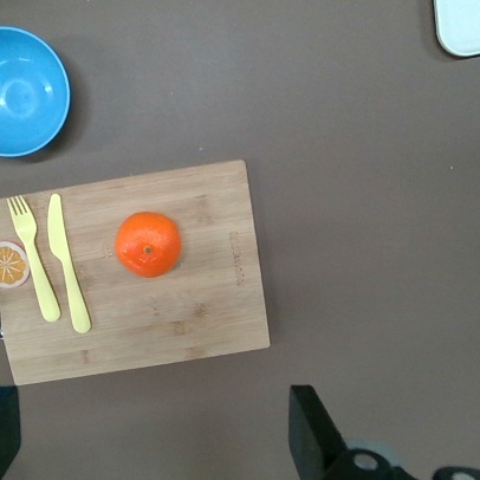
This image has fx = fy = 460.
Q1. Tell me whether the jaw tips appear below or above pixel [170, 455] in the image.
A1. above

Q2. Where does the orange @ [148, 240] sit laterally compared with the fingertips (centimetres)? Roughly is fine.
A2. left by 3 cm

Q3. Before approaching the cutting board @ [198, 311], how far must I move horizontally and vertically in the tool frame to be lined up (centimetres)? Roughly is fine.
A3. right by 3 cm, then down by 8 cm

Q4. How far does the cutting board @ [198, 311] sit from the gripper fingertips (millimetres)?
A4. 407 mm

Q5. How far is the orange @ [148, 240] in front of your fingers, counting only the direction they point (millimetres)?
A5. 336 mm

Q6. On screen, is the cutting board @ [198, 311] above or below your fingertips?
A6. above

